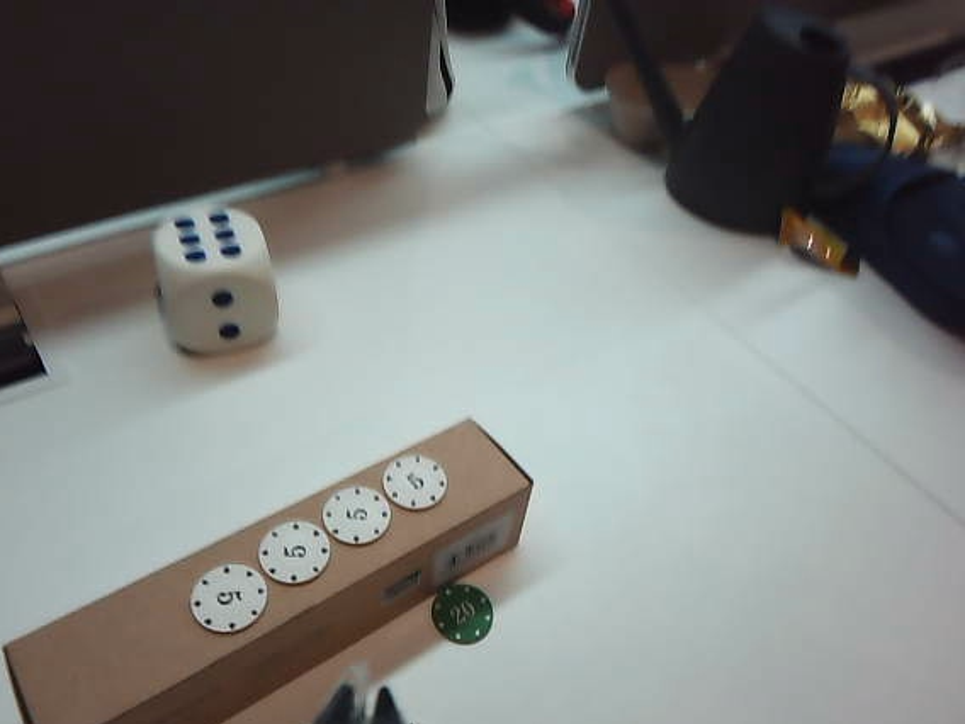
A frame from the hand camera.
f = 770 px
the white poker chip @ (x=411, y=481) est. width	4 cm
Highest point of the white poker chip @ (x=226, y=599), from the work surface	7 cm
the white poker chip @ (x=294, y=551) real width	4 cm
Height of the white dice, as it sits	8 cm
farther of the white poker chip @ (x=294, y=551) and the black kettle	the black kettle
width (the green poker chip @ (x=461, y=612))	4 cm
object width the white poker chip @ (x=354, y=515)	4 cm
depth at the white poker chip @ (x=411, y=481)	46 cm
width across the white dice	8 cm
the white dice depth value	56 cm
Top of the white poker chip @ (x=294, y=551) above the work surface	7 cm
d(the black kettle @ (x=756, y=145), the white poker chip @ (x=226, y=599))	63 cm
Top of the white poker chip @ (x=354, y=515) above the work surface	7 cm
